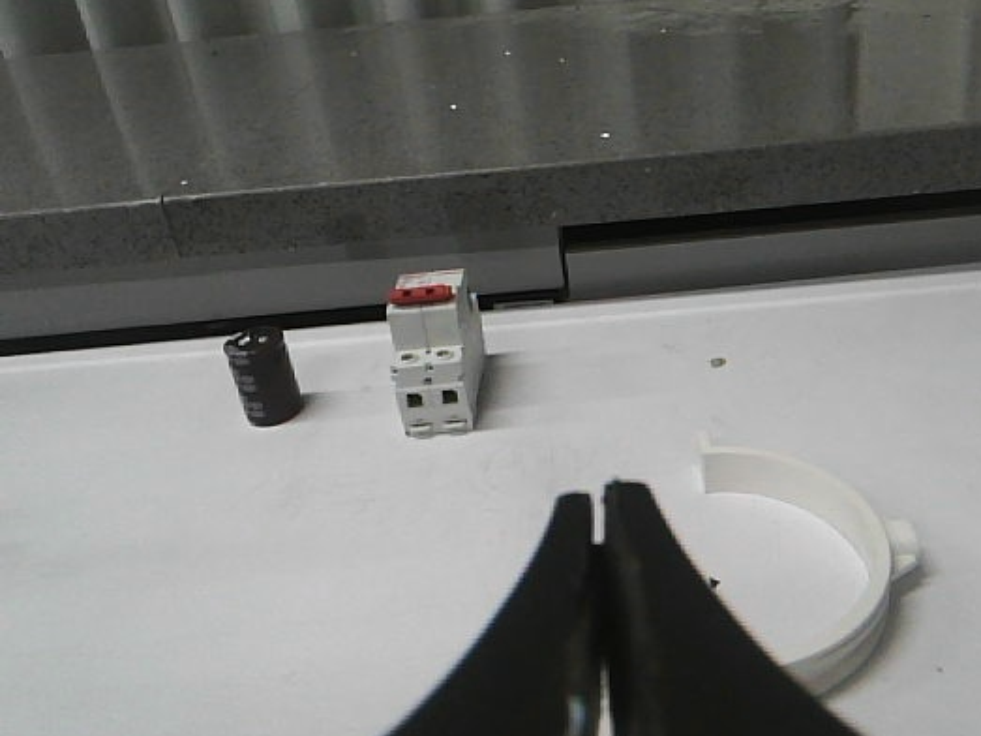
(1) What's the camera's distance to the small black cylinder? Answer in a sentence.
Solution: Measured from the camera, the small black cylinder is 47.7 cm away.
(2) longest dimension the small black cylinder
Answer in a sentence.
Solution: The longest measurement of the small black cylinder is around 5.2 cm.
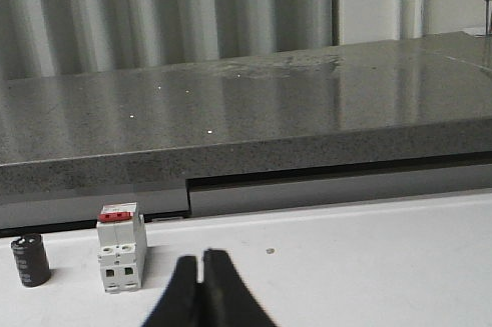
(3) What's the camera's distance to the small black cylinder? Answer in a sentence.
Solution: Measured from the camera, the small black cylinder is 48.3 cm away.
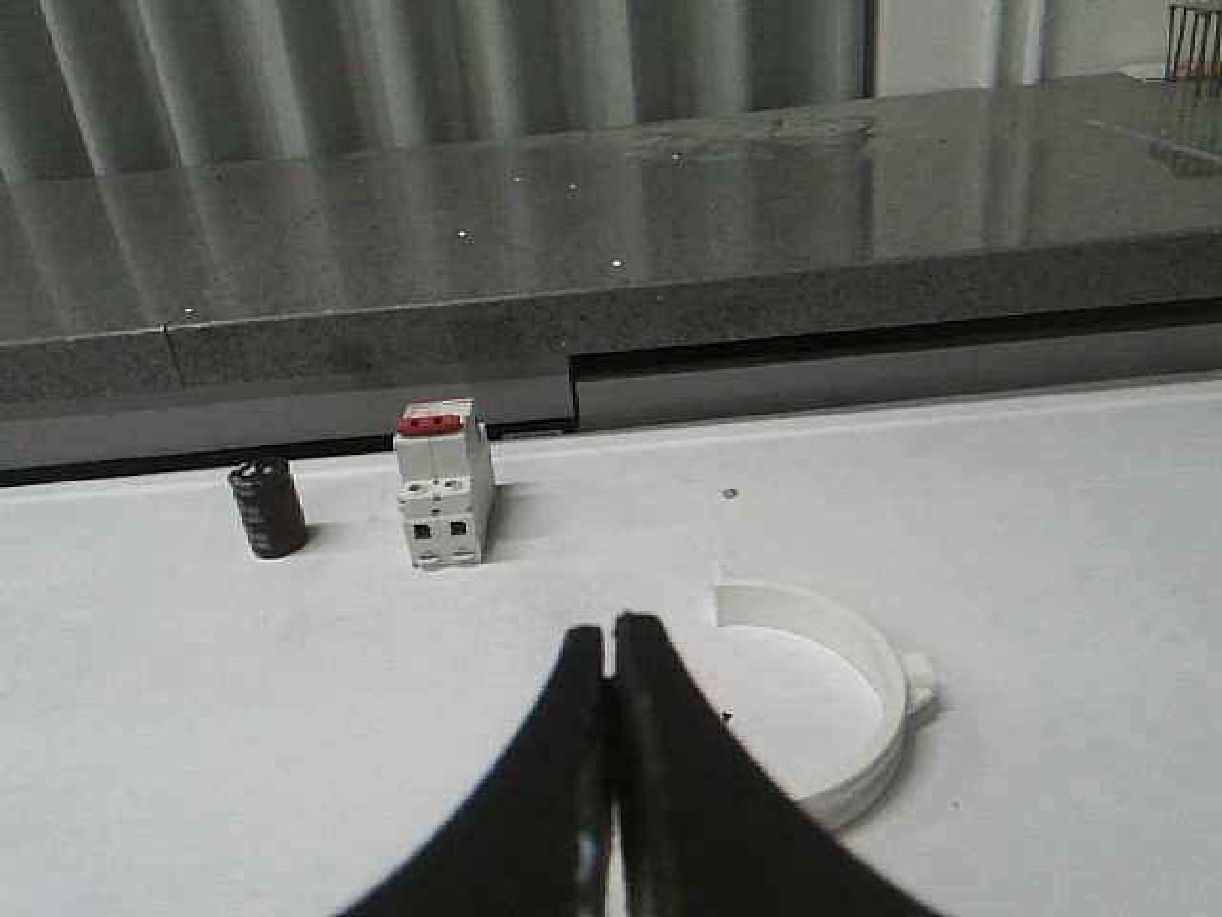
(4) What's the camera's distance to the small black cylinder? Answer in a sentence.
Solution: Measured from the camera, the small black cylinder is 47.8 cm away.
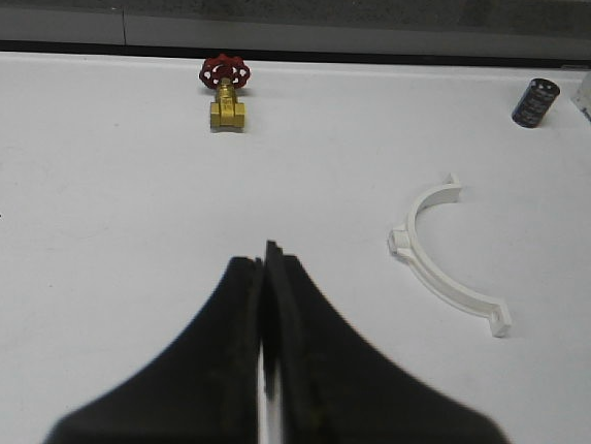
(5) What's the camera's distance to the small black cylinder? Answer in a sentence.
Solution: Measured from the camera, the small black cylinder is 51.6 cm away.
